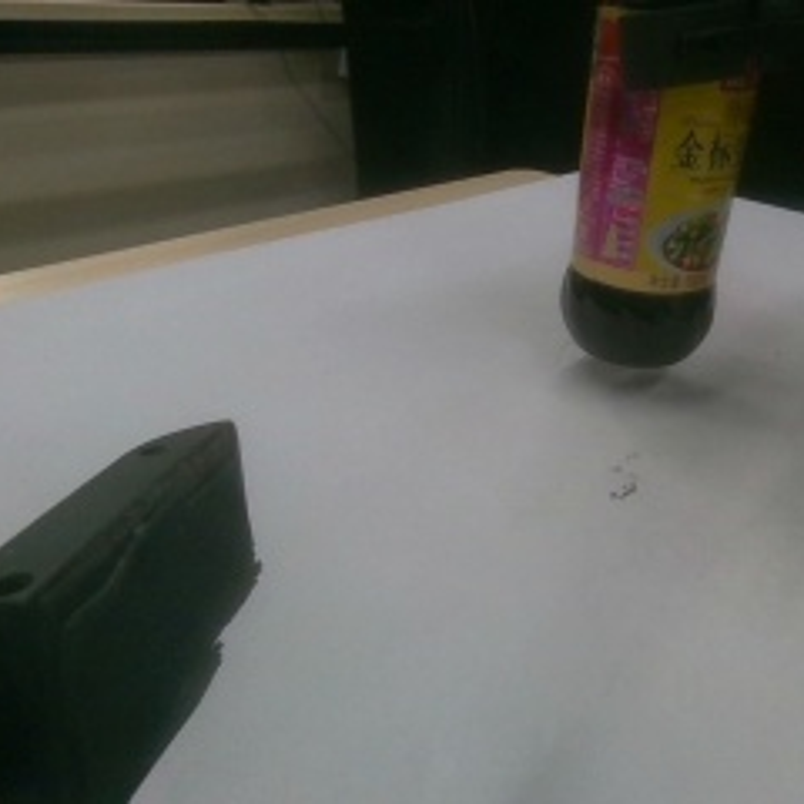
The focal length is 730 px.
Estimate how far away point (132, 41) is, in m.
1.062
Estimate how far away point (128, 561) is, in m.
0.065
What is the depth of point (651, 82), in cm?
23.2
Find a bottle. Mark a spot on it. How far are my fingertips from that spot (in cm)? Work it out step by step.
Where the fingertips would meet: at (574, 450), depth ≈ 11.4 cm
Bottle: at (661, 135), depth ≈ 25.3 cm
Forward = object depth − fingertip depth = 25.3 − 11.4 = 13.9 cm
Right of the fingertips ≈ 4.2 cm
Down from the fingertips ≈ -10.1 cm
Straight-line distance = √(forward² + right² + down²) = √(13.9² + 4.2² + (-10.1)²) = 17.7 cm
